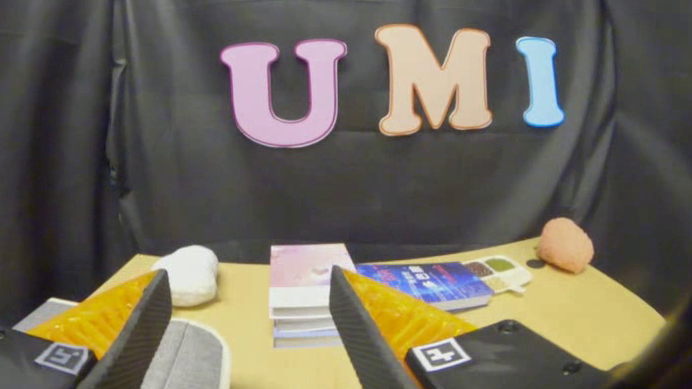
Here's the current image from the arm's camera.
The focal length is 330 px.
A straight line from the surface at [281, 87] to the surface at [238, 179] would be 303 mm long.
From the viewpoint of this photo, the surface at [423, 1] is 755 mm away.
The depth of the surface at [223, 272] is 713 mm.
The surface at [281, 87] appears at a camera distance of 779 mm.
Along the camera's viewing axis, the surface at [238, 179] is 842 mm out.
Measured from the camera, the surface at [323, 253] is 657 mm away.
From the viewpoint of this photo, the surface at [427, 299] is 556 mm away.
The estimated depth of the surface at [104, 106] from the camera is 658 mm.
